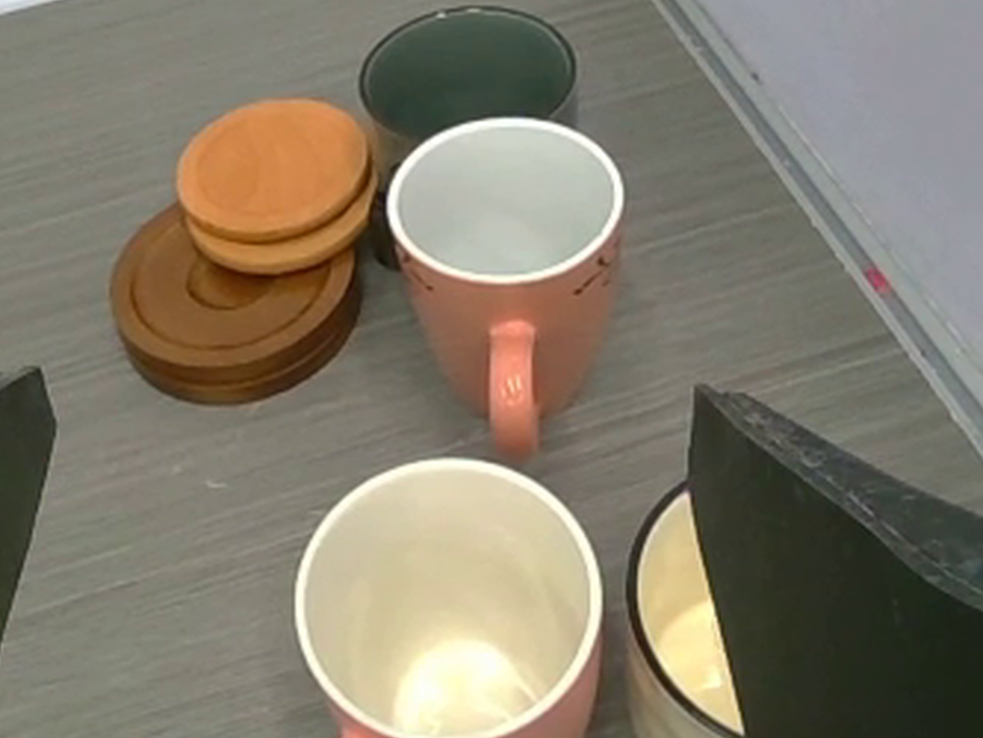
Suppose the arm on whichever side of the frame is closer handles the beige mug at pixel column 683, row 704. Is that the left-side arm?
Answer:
No.
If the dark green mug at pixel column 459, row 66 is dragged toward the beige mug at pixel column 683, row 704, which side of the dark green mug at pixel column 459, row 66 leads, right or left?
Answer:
Right.
